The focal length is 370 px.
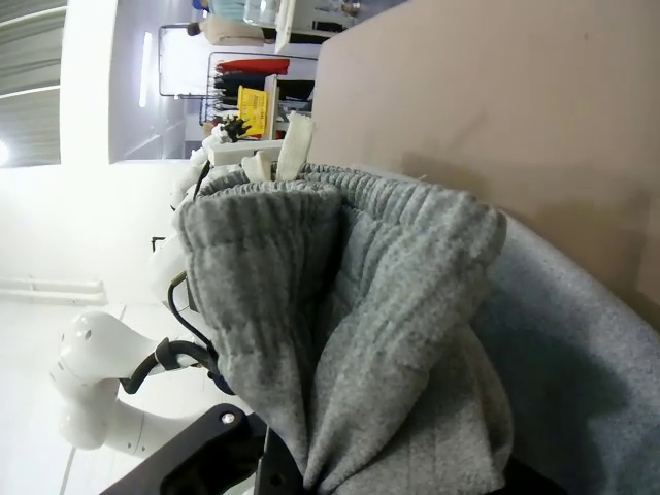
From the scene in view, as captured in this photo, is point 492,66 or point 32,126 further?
point 32,126

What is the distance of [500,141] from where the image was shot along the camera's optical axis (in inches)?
6.16

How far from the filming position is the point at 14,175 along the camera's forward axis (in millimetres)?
3285

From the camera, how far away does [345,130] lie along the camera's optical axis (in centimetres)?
42.5

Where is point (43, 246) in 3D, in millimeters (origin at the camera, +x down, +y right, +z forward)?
(-146, -3613, 3718)

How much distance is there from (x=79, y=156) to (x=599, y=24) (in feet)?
15.009

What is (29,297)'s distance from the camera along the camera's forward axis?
3.805 metres

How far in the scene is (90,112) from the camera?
128.13 inches

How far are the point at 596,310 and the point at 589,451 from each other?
0.157ft

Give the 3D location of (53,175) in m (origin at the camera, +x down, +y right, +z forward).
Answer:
(-0.968, -3.243, 3.431)

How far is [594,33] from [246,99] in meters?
2.502

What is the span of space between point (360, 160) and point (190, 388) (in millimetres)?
3878

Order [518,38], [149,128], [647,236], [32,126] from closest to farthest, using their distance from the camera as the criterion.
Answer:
[647,236], [518,38], [32,126], [149,128]

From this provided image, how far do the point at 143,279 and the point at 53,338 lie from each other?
142.4 centimetres

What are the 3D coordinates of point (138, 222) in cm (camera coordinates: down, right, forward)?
(-42.1, -222.2, 392.5)

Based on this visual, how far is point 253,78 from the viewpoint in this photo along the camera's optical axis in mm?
3614

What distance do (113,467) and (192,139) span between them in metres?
7.069

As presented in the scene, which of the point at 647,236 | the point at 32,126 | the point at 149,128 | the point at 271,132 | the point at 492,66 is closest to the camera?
the point at 647,236

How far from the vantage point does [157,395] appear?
337.9 cm

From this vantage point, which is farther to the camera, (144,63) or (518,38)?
(144,63)

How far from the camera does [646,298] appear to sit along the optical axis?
8.3 cm

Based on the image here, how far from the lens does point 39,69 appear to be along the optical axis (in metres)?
3.197

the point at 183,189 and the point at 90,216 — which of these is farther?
the point at 90,216
